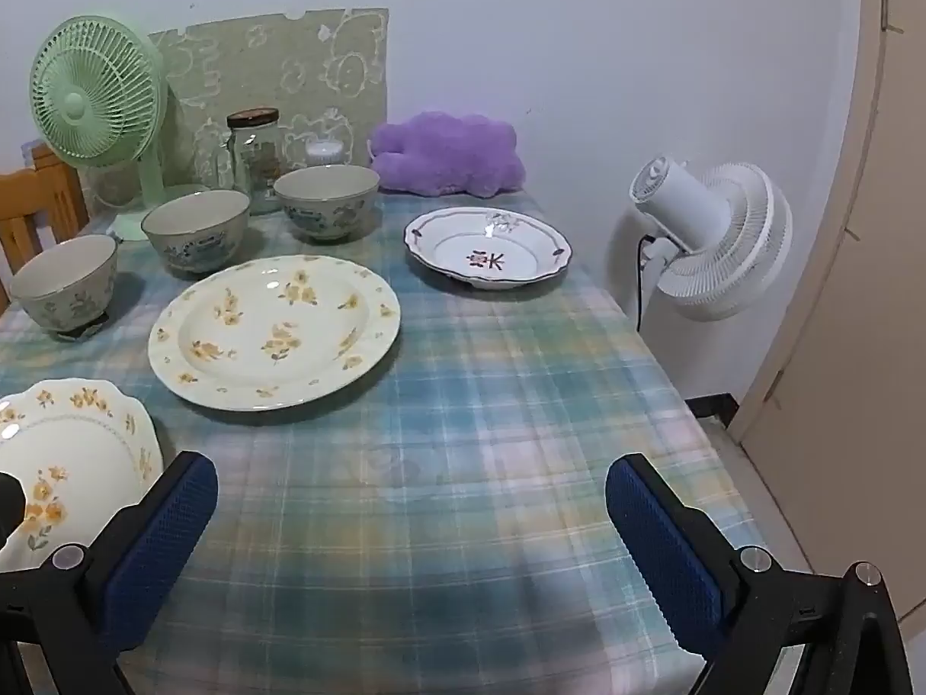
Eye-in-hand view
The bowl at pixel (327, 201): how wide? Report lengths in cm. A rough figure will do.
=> 10 cm
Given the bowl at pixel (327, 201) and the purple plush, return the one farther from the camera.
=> the purple plush
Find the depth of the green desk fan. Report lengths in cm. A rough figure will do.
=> 40 cm
